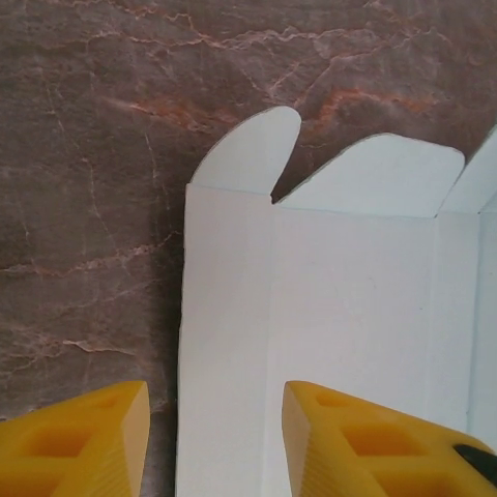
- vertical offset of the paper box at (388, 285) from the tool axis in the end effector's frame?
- Down: 2.6 cm
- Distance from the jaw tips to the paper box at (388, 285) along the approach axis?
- 9.5 cm
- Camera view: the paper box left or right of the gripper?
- Right
